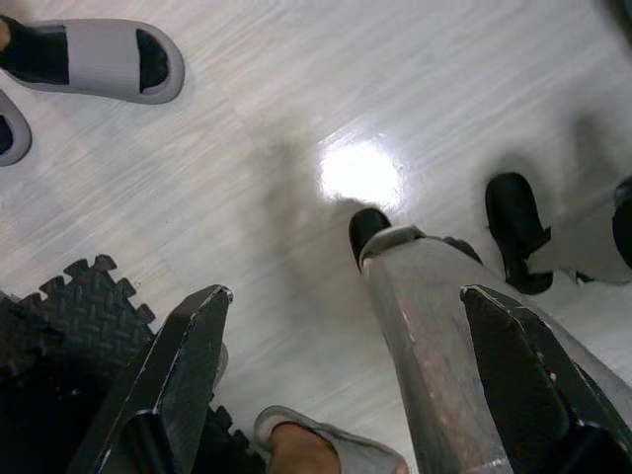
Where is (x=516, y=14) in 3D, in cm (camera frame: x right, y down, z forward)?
(28.5, -31.6, 57.0)

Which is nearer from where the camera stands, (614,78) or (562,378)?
(562,378)

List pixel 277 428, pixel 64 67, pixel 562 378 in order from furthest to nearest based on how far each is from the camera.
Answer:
pixel 277 428 → pixel 64 67 → pixel 562 378

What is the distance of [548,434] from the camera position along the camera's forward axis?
0.230ft

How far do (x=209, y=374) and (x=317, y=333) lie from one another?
22.44 inches

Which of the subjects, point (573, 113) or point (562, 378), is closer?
point (562, 378)

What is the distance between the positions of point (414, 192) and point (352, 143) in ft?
0.392

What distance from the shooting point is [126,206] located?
624mm

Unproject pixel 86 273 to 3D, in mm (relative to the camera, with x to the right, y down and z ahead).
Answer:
(-379, 63, 656)

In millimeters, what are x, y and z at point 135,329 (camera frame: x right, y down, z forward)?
(-305, 159, 672)

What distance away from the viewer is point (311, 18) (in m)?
0.571

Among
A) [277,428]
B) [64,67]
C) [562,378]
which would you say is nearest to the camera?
[562,378]

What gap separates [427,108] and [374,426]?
20.69 inches

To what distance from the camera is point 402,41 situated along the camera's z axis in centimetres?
57.7

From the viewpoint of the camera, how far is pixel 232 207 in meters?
0.623

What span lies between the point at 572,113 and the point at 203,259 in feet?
1.983

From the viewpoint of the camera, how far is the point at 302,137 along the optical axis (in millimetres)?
603

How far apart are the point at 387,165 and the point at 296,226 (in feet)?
0.548

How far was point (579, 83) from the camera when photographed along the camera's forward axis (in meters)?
0.586

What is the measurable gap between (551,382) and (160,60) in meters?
0.627

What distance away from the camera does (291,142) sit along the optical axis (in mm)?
606

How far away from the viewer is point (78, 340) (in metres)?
0.671
